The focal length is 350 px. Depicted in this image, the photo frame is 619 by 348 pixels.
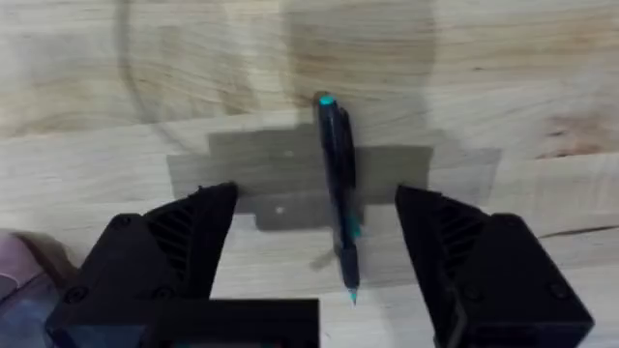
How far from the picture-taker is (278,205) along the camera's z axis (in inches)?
8.43

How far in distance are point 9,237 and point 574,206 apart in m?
0.35

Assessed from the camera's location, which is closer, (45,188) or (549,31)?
(549,31)

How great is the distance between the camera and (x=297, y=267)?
23.9cm

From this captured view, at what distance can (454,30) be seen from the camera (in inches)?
6.69

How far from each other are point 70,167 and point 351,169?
0.513 feet

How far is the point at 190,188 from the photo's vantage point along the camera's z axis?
0.21 meters

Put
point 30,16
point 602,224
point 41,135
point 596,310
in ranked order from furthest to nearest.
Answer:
point 596,310 → point 602,224 → point 41,135 → point 30,16

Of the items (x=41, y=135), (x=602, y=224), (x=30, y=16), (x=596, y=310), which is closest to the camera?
(x=30, y=16)

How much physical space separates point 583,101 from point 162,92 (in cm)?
22.2

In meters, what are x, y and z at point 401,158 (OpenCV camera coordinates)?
(0.050, -0.006, 0.202)

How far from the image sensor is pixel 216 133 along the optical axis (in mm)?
190

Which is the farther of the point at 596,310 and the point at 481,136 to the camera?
the point at 596,310

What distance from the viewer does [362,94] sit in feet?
0.60

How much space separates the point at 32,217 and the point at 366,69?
212 mm

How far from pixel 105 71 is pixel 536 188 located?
0.25m

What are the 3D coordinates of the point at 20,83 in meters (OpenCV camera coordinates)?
(-0.144, -0.042, 0.174)

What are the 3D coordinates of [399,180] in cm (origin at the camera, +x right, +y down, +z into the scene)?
(5.1, 0.7, 20.9)

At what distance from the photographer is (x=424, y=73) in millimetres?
179

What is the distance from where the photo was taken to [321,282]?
246 millimetres

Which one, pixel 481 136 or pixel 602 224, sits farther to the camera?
pixel 602 224

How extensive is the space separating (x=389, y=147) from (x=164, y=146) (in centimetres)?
12.3

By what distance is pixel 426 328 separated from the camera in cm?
27.3
